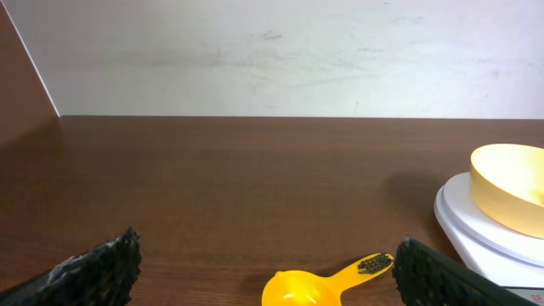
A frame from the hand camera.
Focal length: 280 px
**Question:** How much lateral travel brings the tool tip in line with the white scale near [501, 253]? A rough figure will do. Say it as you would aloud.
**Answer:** right twenty-two centimetres

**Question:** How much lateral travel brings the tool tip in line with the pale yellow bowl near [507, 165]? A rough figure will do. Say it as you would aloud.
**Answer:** right twenty-eight centimetres

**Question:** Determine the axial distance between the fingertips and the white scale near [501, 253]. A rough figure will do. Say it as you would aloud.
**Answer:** thirteen centimetres

